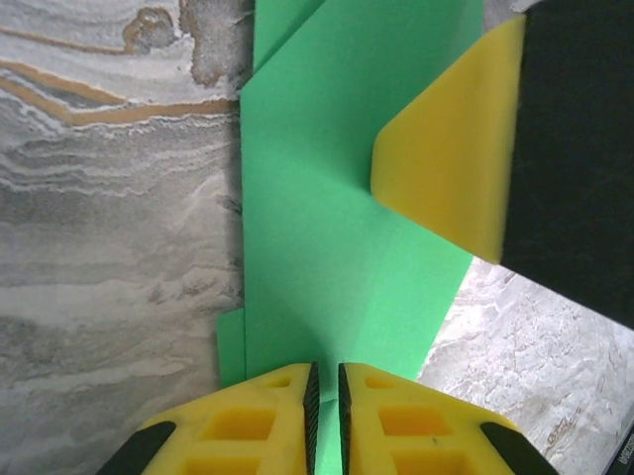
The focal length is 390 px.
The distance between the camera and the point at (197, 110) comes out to 3 in.
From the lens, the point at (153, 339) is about 3 in away.
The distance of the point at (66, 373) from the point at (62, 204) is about 1 in.
